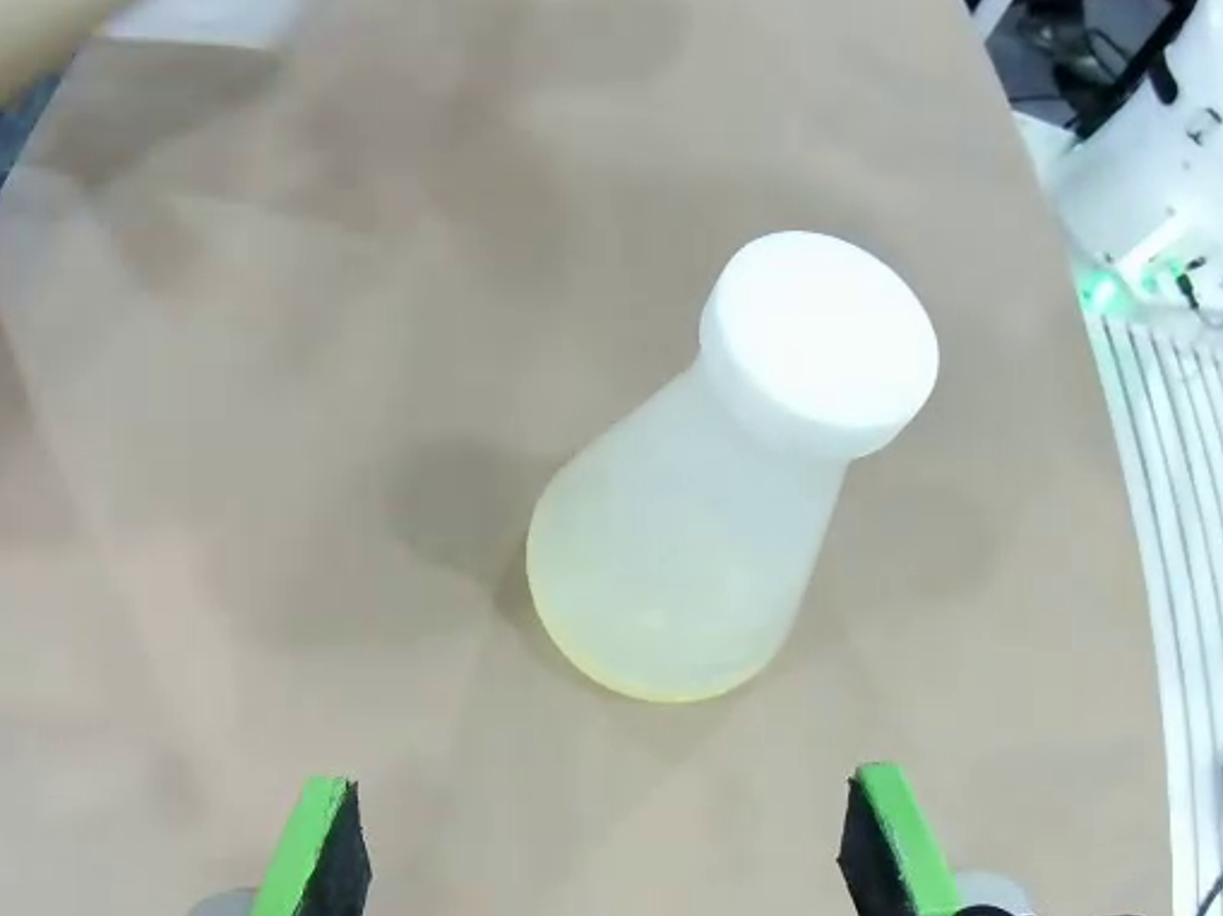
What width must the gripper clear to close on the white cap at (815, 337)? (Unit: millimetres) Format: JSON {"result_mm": 50}
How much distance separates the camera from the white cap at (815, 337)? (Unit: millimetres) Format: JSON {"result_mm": 174}
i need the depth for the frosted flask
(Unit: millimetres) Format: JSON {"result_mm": 228}
